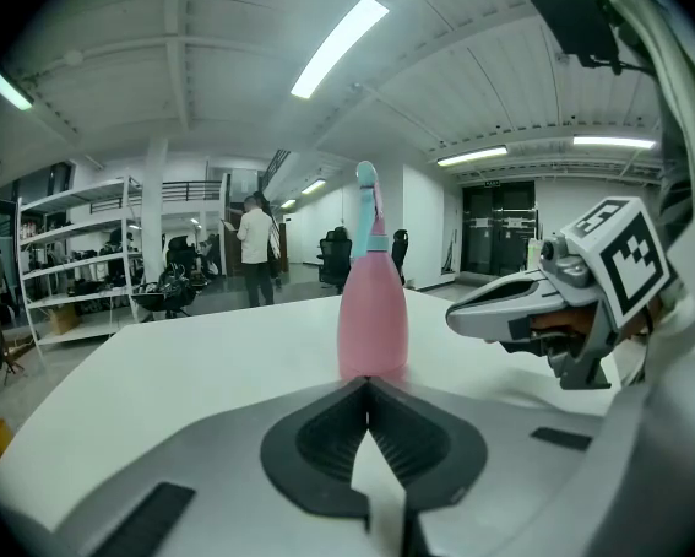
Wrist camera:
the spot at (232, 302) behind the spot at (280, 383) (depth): 2.61 metres
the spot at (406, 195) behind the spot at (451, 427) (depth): 3.30 metres
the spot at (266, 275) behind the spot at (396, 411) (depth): 2.62 metres
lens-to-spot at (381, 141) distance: 3.02 metres
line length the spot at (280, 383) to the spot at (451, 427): 0.22 metres
